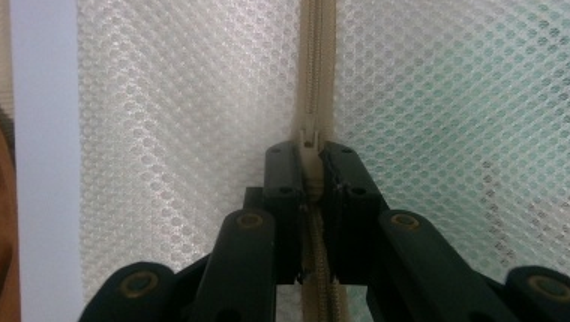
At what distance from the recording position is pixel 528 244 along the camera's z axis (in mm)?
123

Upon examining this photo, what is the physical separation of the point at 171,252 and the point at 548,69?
14.6cm

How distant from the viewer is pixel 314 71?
0.097m

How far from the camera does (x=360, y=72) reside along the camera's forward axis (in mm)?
107

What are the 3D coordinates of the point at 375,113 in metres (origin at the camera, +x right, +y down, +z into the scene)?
(0.033, -0.017, 0.118)

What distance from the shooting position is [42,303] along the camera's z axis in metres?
0.117

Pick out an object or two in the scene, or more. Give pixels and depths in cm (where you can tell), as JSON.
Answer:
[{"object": "mesh", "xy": [167, 89]}, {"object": "zipper", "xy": [317, 36], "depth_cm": 9.7}]

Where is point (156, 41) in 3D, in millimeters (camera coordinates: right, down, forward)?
(-45, -43, 113)

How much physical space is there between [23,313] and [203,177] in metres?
0.084

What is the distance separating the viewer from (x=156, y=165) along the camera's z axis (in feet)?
0.374

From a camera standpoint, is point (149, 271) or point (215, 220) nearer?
point (149, 271)

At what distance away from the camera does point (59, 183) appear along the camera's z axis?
0.113 metres

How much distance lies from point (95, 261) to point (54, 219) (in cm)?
2.1

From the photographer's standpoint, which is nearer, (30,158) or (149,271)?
(149,271)

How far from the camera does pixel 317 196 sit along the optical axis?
0.094 meters

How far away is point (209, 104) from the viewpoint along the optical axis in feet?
0.380

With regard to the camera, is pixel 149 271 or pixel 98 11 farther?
pixel 98 11

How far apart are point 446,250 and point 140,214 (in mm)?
99
